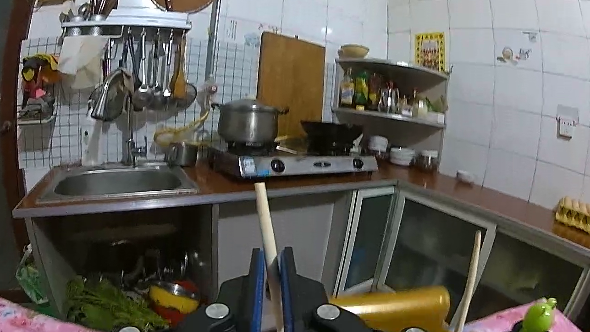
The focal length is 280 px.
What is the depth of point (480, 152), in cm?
136.3
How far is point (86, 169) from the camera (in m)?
0.984
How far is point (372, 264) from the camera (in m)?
1.418
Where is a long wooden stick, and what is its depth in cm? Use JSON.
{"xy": [473, 271], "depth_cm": 16.1}
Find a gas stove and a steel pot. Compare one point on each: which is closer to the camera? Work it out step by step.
Gas stove: at (239, 161), depth ≈ 94.5 cm
Steel pot: at (246, 122), depth ≈ 107.2 cm
Comparison: 94.5 < 107.2
Closer to the camera: gas stove
